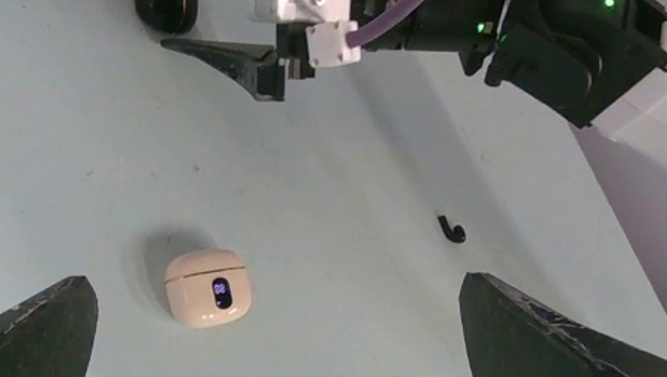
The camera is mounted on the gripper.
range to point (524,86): 35.9 centimeters
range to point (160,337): 35.7 centimeters
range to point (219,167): 43.0 centimeters
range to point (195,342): 37.1 centimeters
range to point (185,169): 41.1 centimeters
